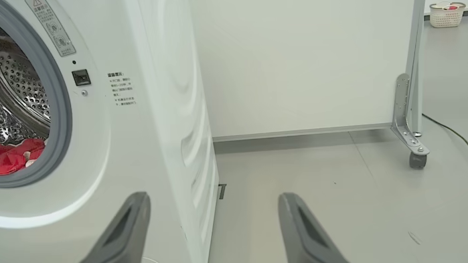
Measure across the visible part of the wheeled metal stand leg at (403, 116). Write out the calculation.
Real span: about 24.9 cm
Endpoints: (395, 83), (417, 168)
Apparent span = sqrt((417 - 395)^2 + (168 - 83)^2) = 88 px
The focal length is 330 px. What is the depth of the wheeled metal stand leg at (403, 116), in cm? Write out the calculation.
Depth = focal length * real span / apparent span = 330 * 24.9 / 88 = 93.4 cm
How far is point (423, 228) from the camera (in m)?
0.695
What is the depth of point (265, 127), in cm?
103.4
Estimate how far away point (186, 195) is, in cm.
55.5
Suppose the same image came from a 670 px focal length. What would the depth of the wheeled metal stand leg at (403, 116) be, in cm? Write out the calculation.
Depth = focal length * real span / apparent span = 670 * 24.9 / 88 = 189.6 cm
